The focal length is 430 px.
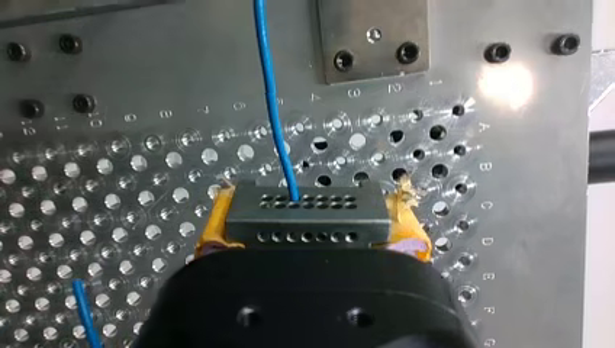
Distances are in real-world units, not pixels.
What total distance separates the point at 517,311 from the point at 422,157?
10.2 centimetres

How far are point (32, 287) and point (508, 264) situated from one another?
281mm

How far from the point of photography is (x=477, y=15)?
209 mm

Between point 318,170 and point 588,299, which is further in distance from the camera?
point 588,299

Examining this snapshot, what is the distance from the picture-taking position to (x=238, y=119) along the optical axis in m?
0.233

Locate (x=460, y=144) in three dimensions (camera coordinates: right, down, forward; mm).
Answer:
(80, -18, 224)

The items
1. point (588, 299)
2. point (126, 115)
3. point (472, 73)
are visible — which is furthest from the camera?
point (588, 299)

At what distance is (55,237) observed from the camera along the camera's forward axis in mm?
260

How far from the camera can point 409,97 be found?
22.1 centimetres

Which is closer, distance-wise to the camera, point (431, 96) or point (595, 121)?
point (431, 96)

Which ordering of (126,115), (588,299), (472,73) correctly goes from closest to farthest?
(472,73) → (126,115) → (588,299)

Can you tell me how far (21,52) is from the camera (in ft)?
0.761

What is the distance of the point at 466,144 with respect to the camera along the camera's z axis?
0.735 feet

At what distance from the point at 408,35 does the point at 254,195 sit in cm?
12.9

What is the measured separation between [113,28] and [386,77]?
0.144 metres

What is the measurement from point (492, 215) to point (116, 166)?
0.207 meters

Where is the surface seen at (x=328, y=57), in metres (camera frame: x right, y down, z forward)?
(0.011, -0.061, 0.219)

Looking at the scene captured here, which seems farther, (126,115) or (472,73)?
(126,115)

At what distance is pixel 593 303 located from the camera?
0.951ft

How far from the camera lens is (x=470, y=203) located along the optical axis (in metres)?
0.231

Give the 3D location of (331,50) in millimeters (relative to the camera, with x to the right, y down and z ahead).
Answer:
(13, -65, 217)

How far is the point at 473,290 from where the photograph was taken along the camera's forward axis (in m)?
0.241

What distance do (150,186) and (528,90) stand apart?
20.6cm
